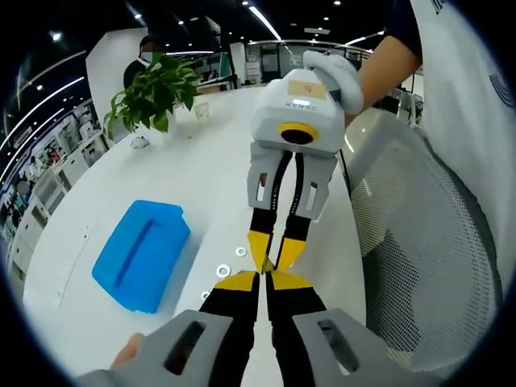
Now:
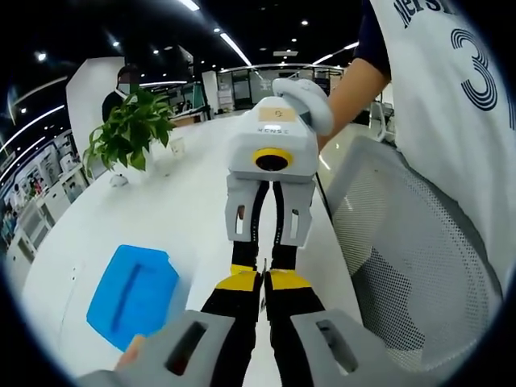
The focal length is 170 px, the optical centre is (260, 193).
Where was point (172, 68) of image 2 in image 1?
[199, 38]
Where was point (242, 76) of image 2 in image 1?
[271, 50]
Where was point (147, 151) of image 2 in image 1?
[171, 113]
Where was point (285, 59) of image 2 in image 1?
[316, 36]
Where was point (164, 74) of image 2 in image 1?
[190, 44]
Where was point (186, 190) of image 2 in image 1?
[208, 152]
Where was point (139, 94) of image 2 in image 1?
[163, 60]
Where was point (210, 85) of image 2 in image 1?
[238, 56]
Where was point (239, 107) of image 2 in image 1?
[266, 80]
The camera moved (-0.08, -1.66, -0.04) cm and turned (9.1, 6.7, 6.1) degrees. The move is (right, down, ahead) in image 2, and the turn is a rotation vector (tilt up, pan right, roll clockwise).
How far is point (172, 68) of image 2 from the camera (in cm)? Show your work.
Match in image 1: (199, 38)
Lens distortion: too large to triangulate
Estimated depth ≈ 370.0 cm
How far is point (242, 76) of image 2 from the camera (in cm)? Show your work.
Match in image 1: (271, 50)
Lens distortion: too large to triangulate
Estimated depth ≈ 508.4 cm
